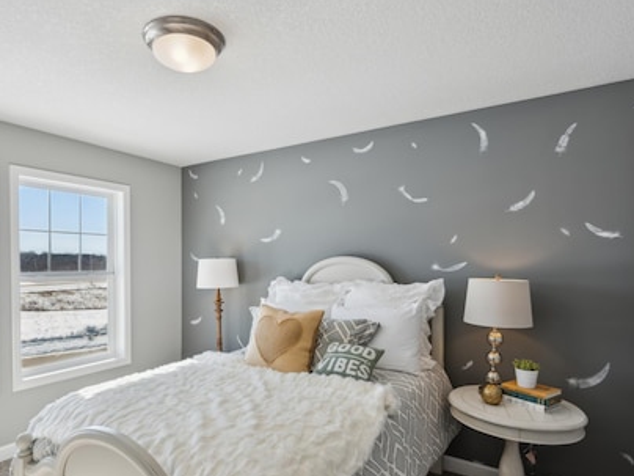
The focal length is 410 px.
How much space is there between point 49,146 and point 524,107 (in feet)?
11.4

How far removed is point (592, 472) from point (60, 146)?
4319 mm

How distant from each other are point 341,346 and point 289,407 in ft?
2.37

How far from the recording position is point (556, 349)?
2.59 m

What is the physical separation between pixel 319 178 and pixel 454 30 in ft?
5.61

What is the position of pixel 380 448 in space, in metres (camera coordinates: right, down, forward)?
(0.25, 0.86, 1.63)

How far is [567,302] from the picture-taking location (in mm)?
2587

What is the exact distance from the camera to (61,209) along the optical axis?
10.8 feet

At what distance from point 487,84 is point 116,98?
7.34 ft

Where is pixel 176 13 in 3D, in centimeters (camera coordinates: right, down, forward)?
(-60, -93, 171)

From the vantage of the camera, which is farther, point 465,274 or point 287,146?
point 287,146

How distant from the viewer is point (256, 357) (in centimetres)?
251

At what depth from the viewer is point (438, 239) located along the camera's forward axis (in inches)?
118

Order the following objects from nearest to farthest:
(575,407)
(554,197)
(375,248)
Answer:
(575,407) < (554,197) < (375,248)

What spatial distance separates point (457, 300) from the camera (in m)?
2.89

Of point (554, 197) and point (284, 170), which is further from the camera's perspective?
point (284, 170)

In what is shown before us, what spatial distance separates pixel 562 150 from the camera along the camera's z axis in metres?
2.69

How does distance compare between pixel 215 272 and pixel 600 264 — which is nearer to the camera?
pixel 600 264

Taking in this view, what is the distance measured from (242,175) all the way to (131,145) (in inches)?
40.5

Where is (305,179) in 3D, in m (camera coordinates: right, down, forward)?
(-0.13, -0.49, 3.59)

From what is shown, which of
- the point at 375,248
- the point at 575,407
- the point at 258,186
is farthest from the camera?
the point at 258,186

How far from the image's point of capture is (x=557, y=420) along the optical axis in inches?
82.1

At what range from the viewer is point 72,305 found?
3.31 metres
